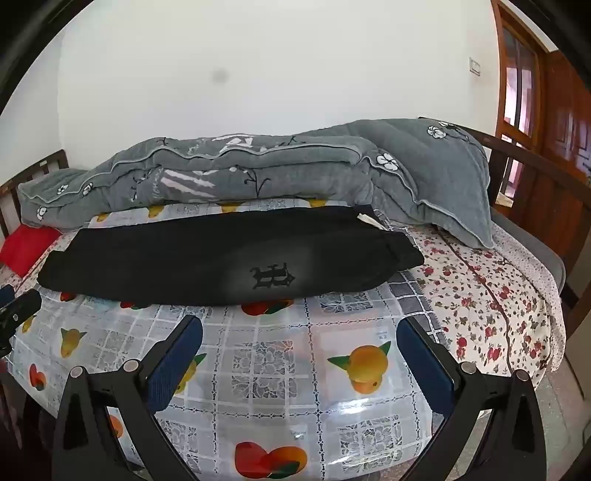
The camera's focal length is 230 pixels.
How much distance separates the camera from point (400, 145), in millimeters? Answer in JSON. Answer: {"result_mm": 580}
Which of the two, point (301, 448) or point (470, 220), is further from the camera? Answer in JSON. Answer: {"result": "point (470, 220)"}
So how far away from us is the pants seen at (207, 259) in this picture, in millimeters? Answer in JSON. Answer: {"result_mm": 394}
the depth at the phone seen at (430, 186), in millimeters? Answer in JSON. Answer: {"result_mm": null}
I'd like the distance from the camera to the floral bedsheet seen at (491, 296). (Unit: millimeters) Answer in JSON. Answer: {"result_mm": 322}
